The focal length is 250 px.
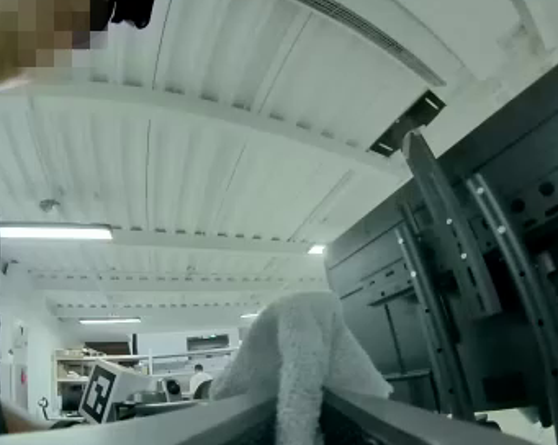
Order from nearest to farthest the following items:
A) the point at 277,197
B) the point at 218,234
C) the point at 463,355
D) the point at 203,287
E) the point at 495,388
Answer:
the point at 495,388 → the point at 463,355 → the point at 277,197 → the point at 218,234 → the point at 203,287

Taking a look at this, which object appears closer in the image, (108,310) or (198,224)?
(198,224)

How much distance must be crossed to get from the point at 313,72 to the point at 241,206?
5.217ft

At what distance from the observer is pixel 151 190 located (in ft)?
7.667

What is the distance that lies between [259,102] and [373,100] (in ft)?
2.869

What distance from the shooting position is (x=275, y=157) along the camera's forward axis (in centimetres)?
223.0

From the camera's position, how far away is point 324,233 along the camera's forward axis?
352.7cm

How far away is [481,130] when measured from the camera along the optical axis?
21.62 inches

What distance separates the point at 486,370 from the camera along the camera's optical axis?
380 mm

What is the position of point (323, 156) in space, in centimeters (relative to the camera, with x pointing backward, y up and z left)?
(-205.4, 56.2, -36.1)

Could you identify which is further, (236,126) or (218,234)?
(218,234)

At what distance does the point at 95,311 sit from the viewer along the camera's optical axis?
443.3cm

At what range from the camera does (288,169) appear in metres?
2.363

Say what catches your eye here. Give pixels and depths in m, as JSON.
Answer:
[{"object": "cloth", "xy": [295, 368], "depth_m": 0.086}]

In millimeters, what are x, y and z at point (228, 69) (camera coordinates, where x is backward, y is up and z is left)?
(-1537, 1002, 344)

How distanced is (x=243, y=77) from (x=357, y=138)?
110.3 centimetres

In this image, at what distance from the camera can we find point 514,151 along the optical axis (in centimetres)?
44.7

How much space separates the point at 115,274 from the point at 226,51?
11.924 ft
